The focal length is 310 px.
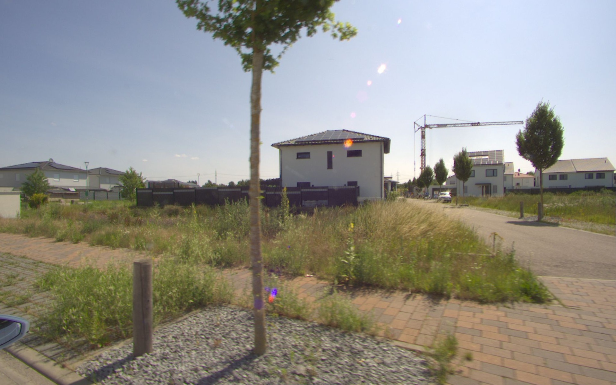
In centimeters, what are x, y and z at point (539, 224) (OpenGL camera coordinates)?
(1057, -115, -1443)

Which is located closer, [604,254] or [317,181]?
[604,254]

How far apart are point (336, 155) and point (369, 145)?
3.44 meters

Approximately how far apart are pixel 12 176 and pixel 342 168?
6317 centimetres

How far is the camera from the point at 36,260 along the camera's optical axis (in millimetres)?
7110

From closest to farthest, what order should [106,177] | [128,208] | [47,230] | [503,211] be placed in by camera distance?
[47,230], [503,211], [128,208], [106,177]

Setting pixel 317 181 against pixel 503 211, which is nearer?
pixel 503 211

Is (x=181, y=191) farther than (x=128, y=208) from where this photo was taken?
Yes

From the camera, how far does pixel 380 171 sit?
30792 millimetres

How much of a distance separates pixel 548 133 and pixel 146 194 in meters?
34.0

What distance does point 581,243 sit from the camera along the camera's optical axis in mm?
8674

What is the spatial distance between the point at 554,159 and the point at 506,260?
46.9ft

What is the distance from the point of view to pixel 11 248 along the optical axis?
8828mm

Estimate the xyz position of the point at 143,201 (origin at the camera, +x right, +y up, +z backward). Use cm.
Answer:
(-1731, -35, -3314)

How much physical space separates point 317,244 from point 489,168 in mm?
60612

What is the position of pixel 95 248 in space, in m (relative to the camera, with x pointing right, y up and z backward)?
(-5.75, -1.29, -8.51)

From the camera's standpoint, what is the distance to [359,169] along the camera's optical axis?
3127cm

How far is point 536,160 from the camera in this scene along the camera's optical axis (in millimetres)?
16559

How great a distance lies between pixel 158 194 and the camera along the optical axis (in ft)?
108

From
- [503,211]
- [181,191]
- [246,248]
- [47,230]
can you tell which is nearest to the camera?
[246,248]

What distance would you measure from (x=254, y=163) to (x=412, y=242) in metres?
4.87

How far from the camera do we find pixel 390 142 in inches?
1208

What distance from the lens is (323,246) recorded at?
278 inches
